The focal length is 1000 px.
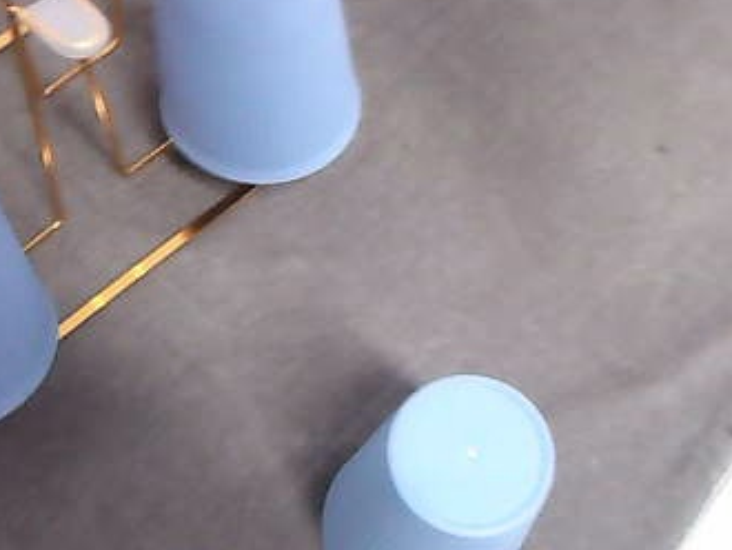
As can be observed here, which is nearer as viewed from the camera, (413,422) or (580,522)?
(413,422)

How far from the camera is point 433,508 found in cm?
29.8

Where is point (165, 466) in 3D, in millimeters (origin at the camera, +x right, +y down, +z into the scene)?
(-82, 79, 424)

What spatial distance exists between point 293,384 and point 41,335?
0.110 m

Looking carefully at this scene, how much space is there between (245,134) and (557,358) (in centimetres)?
17.2

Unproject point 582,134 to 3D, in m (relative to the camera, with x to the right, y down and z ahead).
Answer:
(0.113, -0.074, 0.528)

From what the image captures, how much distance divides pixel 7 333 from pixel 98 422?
0.084 m

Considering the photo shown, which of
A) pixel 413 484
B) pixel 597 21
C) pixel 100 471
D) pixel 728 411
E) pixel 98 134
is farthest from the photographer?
pixel 597 21

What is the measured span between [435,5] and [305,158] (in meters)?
0.161

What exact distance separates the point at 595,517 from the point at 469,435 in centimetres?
15.4

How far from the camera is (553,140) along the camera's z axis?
0.524 m

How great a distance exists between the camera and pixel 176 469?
424 mm

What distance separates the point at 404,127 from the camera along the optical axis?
0.517m

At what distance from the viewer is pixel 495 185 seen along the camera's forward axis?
508mm

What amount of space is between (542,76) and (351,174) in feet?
0.403

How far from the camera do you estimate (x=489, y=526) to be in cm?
29.7

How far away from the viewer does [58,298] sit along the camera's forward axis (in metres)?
0.454

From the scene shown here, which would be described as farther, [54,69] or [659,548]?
[54,69]

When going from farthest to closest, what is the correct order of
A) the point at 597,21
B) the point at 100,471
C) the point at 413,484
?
the point at 597,21 > the point at 100,471 > the point at 413,484

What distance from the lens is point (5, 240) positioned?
13.76 inches

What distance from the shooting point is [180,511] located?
0.416 m

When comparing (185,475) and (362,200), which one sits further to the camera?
(362,200)

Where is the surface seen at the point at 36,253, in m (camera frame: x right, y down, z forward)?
(-0.140, -0.008, 0.463)
